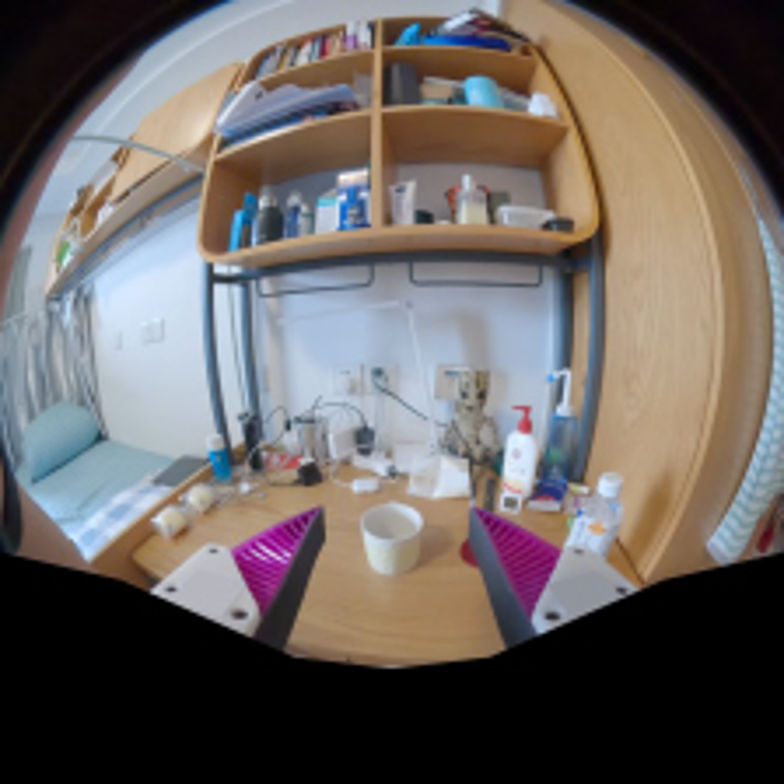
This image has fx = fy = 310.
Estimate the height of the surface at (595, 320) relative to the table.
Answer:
36.6 cm
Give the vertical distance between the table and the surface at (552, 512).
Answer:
0.0 cm
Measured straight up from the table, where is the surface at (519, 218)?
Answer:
53.8 cm
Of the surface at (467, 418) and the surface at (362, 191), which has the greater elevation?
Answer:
the surface at (362, 191)
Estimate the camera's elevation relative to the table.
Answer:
36.9 cm
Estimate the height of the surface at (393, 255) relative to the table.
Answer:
49.1 cm
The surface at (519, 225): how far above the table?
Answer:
52.7 cm
